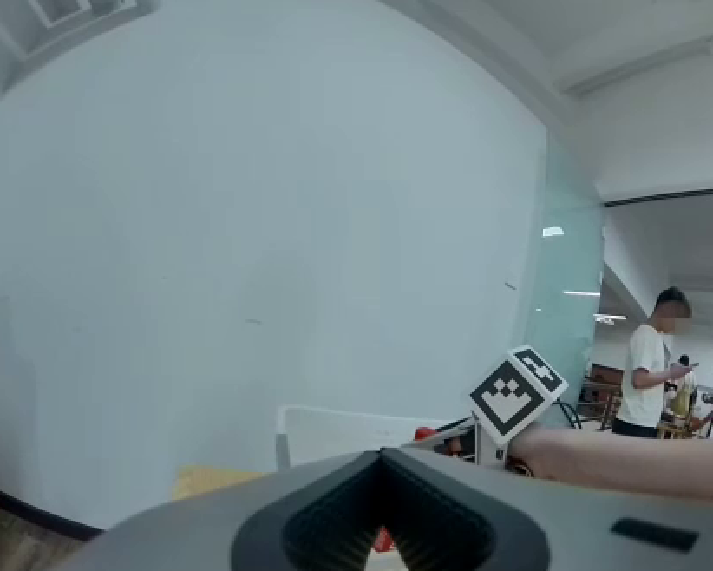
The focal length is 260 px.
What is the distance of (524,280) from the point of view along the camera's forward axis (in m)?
1.227

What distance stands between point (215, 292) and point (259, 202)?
30.3 cm

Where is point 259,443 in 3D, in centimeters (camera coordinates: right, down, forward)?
(-33.2, 51.2, 75.3)

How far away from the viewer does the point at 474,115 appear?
3.721ft

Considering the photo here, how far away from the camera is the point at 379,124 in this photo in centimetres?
94.7

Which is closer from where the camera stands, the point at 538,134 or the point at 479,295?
the point at 479,295

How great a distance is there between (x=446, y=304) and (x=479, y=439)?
0.869m

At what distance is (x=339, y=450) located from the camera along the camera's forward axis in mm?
375

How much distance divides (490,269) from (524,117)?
1055 mm

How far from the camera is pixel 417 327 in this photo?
981mm

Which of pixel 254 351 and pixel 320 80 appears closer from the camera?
pixel 254 351

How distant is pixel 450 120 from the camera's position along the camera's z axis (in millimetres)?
1074

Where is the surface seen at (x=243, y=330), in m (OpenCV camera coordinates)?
(-0.344, 0.131, 0.763)

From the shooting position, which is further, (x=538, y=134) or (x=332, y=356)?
(x=538, y=134)

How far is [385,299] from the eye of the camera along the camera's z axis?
937 mm

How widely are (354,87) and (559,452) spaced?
120.0cm

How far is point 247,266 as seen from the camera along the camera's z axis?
77.7cm

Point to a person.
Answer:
(656, 370)
